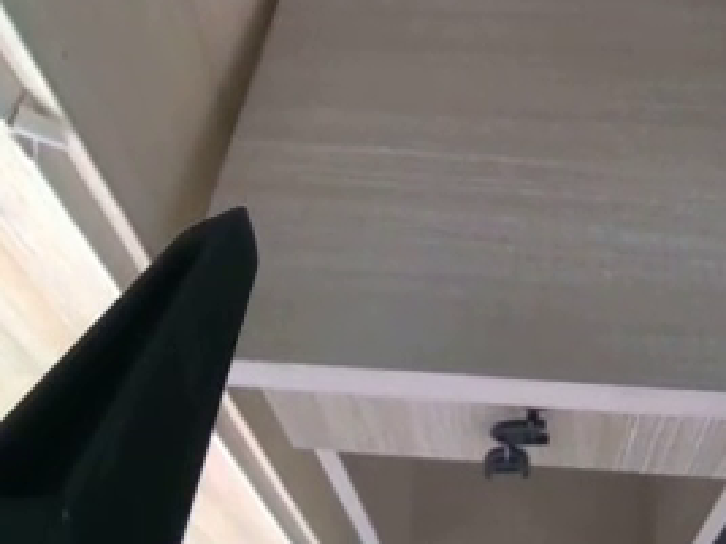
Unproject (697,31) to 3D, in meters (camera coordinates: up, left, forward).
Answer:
(0.145, -0.200, 0.501)

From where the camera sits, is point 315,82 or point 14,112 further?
point 315,82

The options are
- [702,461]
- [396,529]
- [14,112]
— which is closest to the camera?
[14,112]

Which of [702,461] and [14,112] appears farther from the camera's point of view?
[702,461]

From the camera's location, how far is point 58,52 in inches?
15.16

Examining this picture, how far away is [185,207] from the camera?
0.501 m

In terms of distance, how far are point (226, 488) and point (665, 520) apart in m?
0.415

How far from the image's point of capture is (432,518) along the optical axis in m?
0.951

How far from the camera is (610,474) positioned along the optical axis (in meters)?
0.941

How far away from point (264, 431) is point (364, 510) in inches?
4.14

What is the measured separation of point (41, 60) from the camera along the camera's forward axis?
372 millimetres

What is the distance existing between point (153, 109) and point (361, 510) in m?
0.367

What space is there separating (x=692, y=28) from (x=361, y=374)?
29.1 centimetres

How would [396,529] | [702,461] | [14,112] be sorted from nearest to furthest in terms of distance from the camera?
[14,112] → [702,461] → [396,529]

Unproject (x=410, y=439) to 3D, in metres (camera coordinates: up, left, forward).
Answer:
(-0.095, -0.028, 0.496)

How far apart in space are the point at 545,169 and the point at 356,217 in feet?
0.339

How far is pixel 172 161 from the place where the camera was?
48.3 centimetres

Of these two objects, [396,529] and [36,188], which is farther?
[396,529]

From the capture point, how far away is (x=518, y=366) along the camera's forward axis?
40.1 centimetres

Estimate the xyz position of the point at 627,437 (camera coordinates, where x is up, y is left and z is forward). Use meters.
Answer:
(-0.089, -0.141, 0.455)

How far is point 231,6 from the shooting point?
0.519m

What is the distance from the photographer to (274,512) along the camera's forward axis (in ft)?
2.537

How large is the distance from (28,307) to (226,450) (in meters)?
0.203
